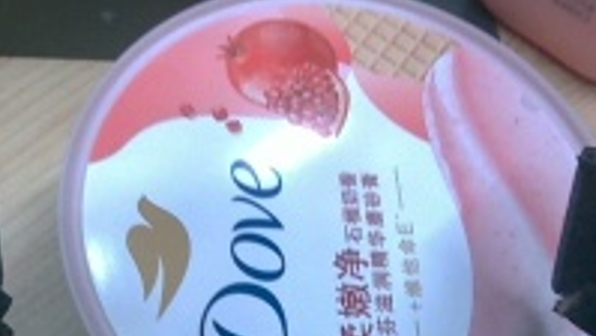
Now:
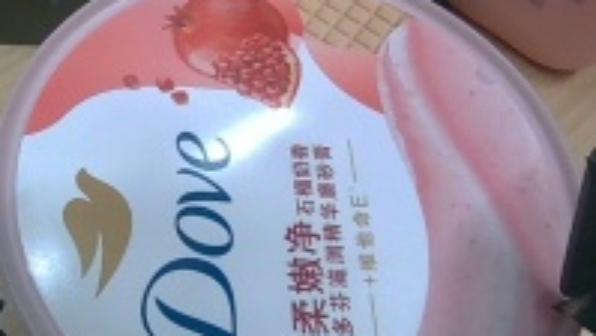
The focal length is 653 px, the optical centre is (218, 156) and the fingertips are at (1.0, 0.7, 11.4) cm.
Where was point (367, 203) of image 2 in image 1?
[413, 230]
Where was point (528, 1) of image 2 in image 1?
[575, 16]
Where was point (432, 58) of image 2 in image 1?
[477, 86]
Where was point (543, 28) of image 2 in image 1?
[590, 42]
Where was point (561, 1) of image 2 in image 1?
out of view
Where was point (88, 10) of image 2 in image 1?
[147, 40]
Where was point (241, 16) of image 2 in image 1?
[291, 45]
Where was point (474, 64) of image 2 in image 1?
[519, 91]
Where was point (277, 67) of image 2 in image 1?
[326, 96]
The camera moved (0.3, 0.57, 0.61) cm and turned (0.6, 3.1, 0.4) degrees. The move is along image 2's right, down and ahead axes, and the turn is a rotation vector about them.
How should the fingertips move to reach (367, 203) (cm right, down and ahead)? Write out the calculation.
Same point in image 1: (413, 230)
Lens distortion: small
Without the rotation = (413, 230) rotated by (-0.6, -3.1, -0.4) degrees = (376, 235)
Disparity in y = 235 - 203 = 32 px
Pixels from centre = 235 - 156 = 79 px
Depth = (focal length * move down - pixels from centre * move ahead) / disparity = (653 * 0.57 - 79 * 0.61) / 32 = (372.21 - 48.19) / 32 = 324.02 / 32 = 10.1 cm
Right of the camera = (x - centre x) * depth / focal length = (367 - 218) * 10.1 / 653 = 2.3 cm
Down from the camera = (y - centre y) * depth / focal length = (203 - 156) * 10.1 / 653 = 0.7 cm
From the fingertips = (right, down, depth) - fingertips = (2.3, 0.7, 10.1) - (1.0, 0.7, 11.4) = (1.3, 0.0, -1.3) cm
Is that point where the fingertips would close? yes
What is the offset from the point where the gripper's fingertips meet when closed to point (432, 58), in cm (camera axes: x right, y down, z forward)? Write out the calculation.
Same point in image 1: (477, 86)
Lens distortion: small
Without the rotation = (477, 86) rotated by (-0.6, -3.1, -0.4) degrees = (436, 93)
Disparity in y = 93 - 58 = 35 px
Pixels from centre = 93 - 156 = -63 px
Depth = (focal length * move down - pixels from centre * move ahead) / disparity = (653 * 0.57 - (-63) * 0.61) / 35 = (372.21 - (-38.43)) / 35 = 410.64 / 35 = 11.7 cm
Right of the camera = (x - centre x) * depth / focal length = (432 - 218) * 11.7 / 653 = 3.8 cm
Down from the camera = (y - centre y) * depth / focal length = (58 - 156) * 11.7 / 653 = -1.8 cm
From the fingertips = (right, down, depth) - fingertips = (3.8, -1.8, 11.7) - (1.0, 0.7, 11.4) = (2.8, -2.5, 0.3) cm
Is that point where the fingertips would close? no
